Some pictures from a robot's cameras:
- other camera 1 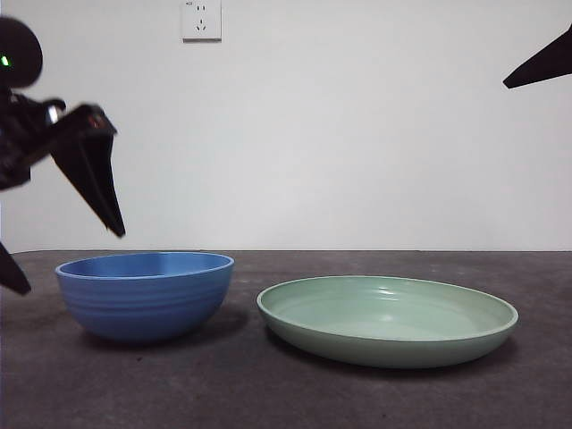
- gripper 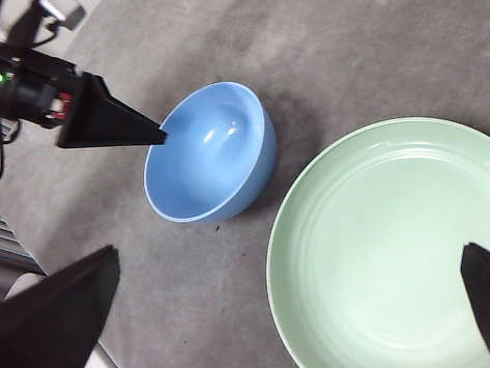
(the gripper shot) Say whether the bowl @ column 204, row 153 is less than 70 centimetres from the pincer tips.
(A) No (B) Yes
(B)

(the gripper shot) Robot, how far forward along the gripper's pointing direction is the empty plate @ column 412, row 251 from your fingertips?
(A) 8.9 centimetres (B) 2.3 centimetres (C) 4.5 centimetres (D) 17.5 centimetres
(D)

